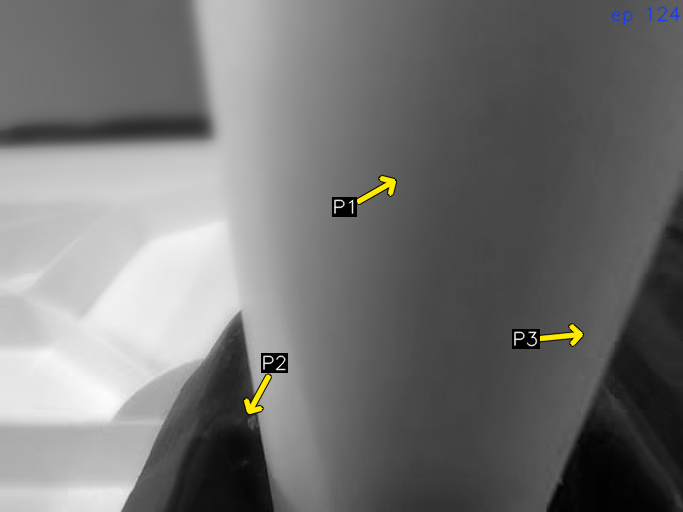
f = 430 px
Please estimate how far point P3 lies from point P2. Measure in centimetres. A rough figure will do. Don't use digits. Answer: five centimetres
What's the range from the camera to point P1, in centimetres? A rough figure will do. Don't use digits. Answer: five centimetres
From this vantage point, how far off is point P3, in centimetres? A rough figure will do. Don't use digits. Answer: six centimetres
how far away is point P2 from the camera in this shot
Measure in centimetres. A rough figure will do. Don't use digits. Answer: six centimetres
